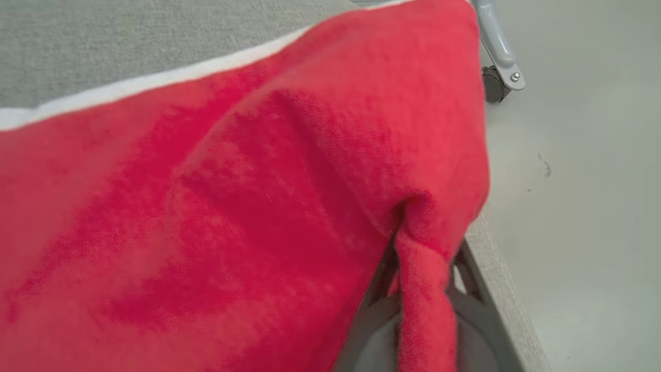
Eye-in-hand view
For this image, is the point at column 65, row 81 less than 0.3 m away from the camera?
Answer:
Yes
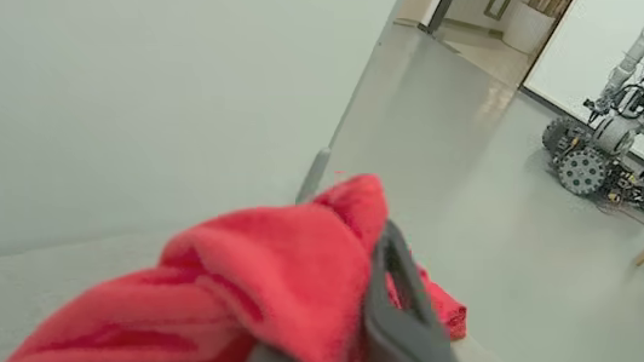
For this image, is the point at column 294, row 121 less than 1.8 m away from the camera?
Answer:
Yes
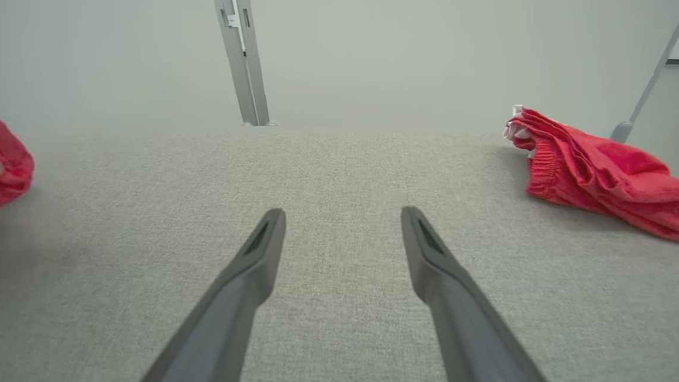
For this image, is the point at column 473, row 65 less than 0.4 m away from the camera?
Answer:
No
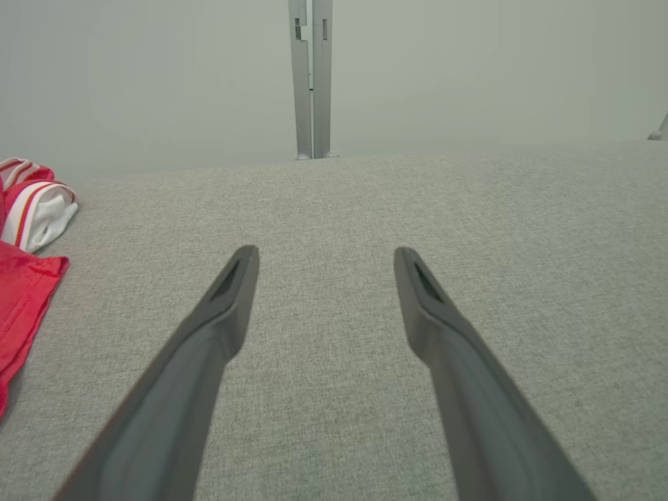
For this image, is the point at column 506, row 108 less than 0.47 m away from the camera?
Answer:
No
